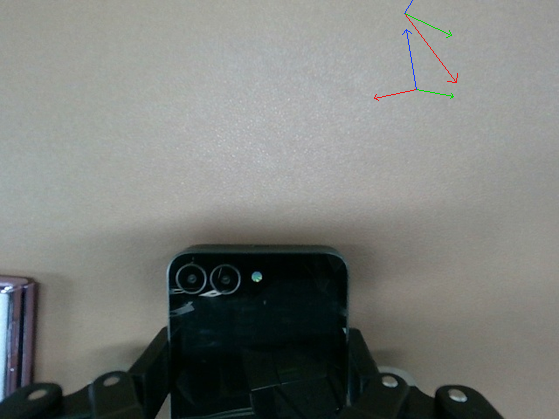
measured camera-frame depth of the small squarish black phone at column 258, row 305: 14 cm
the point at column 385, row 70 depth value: 14 cm
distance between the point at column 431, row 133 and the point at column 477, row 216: 4 cm
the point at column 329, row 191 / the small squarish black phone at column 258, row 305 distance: 6 cm
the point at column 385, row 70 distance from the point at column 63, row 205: 15 cm
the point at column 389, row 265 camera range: 15 cm
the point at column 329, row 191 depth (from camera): 14 cm
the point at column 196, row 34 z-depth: 14 cm
